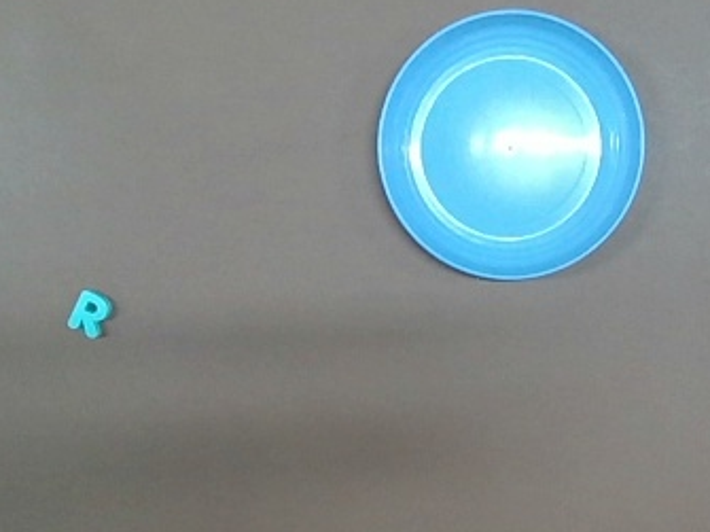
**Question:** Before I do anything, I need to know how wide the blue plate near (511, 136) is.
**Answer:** Looks like 196 mm.

